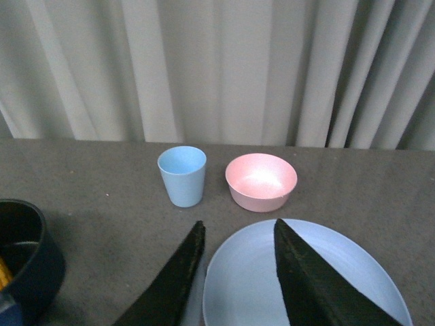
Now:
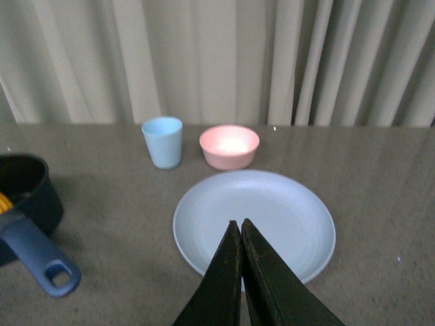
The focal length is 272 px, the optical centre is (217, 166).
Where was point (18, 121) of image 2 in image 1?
[14, 136]
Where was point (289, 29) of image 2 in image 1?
[334, 40]
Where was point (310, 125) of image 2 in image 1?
[346, 146]
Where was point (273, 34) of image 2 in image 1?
[312, 45]
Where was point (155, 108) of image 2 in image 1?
[169, 125]
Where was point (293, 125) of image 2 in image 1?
[326, 146]
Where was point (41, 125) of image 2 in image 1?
[41, 142]
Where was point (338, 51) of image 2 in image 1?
[391, 67]
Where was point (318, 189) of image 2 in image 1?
[370, 241]
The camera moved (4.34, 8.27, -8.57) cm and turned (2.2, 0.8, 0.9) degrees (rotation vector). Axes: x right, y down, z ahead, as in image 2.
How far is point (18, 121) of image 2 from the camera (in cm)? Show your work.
In image 1: (14, 136)
Lens distortion: small
Without the rotation = (14, 136) rotated by (-2.2, -0.8, -0.9) degrees = (8, 150)
Disparity in y = 150 - 121 = 29 px
Pixels from centre = 150 - 166 = -16 px
Depth = (focal length × move down - pixels from centre × move ahead) / disparity = (272 × 8.27 - (-16) × (-8.57)) / 29 = (2249.44 - 137.12) / 29 = 2112.32 / 29 = 72.8 cm
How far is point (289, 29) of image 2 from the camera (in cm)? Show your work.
In image 1: (334, 40)
Lens distortion: small
Without the rotation = (334, 40) rotated by (-2.2, -0.8, -0.9) degrees = (326, 51)
Disparity in x = 326 - 289 = 37 px
Pixels from centre = 326 - 217 = 109 px
Depth = (focal length × move right - pixels from centre × move ahead) / disparity = (272 × 4.34 - 109 × (-8.57)) / 37 = (1180.48 - (-934.13)) / 37 = 2114.61 / 37 = 57.2 cm
